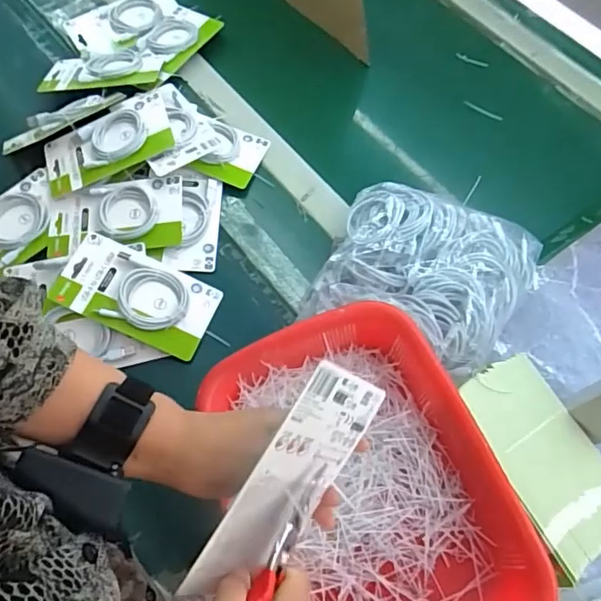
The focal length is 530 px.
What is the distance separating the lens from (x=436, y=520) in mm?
528

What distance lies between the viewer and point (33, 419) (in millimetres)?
338

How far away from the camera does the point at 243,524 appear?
367mm

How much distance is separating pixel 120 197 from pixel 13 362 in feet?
1.381

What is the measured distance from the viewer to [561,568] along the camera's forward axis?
1.494 ft

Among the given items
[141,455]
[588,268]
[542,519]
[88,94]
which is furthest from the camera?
[88,94]

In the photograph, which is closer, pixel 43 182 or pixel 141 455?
pixel 141 455

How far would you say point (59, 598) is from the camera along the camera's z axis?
0.879ft

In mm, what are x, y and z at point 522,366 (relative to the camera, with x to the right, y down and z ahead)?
(217, 65, 522)

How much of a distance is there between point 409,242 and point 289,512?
0.364 metres

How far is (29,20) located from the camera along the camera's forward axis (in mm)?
863

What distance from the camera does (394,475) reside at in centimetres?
54.5

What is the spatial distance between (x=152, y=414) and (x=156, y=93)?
541mm

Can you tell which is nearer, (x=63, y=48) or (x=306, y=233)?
(x=306, y=233)

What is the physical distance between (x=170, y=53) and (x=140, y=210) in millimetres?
292

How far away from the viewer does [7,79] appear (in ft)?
2.769

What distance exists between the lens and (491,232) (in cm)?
62.3

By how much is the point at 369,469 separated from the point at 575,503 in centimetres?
18.8

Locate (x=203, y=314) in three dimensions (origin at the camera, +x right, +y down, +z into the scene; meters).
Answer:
(-0.119, 0.018, 0.656)

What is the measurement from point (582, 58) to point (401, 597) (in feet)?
2.662

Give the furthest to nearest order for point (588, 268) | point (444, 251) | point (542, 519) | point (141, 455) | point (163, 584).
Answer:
point (588, 268) > point (444, 251) > point (163, 584) > point (542, 519) > point (141, 455)

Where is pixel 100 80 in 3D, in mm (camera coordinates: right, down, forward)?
(-291, -320, 775)

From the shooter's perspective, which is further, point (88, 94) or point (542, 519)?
point (88, 94)
